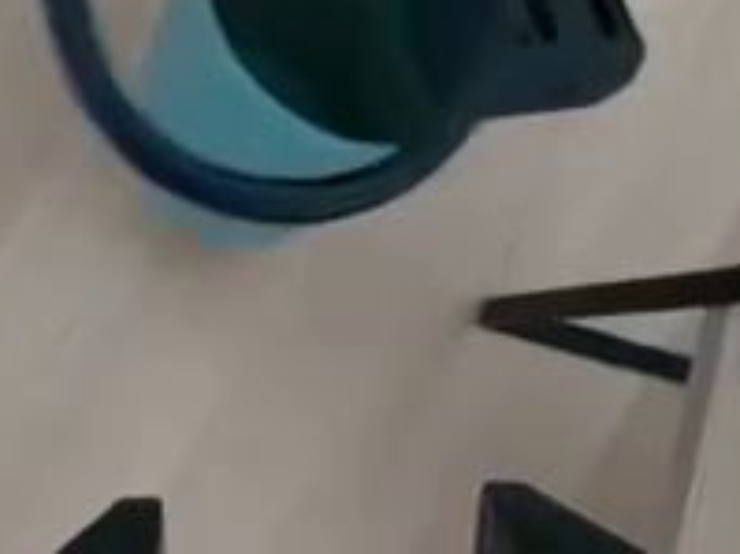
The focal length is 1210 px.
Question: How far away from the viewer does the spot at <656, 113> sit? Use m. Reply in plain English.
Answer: Roughly 0.501 metres.

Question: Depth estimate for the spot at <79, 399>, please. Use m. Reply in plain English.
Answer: The camera is 0.408 metres from the spot at <79, 399>.

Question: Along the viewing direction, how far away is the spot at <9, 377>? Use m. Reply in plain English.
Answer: 0.400 metres from the camera.

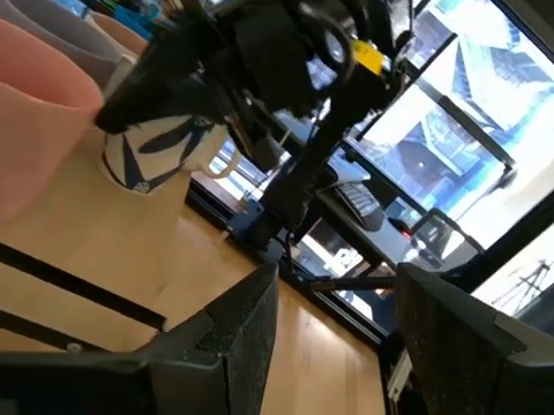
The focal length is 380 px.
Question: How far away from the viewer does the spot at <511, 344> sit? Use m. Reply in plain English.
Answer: Roughly 0.058 metres.

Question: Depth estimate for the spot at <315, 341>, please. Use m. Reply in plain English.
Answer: The camera is 0.658 metres from the spot at <315, 341>.

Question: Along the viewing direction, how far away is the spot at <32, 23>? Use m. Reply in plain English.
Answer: 0.270 metres from the camera.

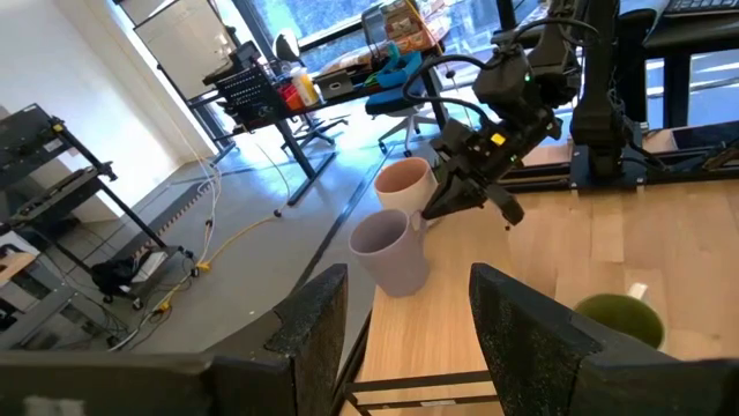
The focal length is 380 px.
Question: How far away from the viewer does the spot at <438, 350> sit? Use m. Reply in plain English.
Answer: Roughly 0.440 metres.

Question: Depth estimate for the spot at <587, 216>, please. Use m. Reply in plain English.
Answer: The camera is 0.688 metres from the spot at <587, 216>.

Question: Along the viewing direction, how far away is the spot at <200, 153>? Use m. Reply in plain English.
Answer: 4.630 metres from the camera.

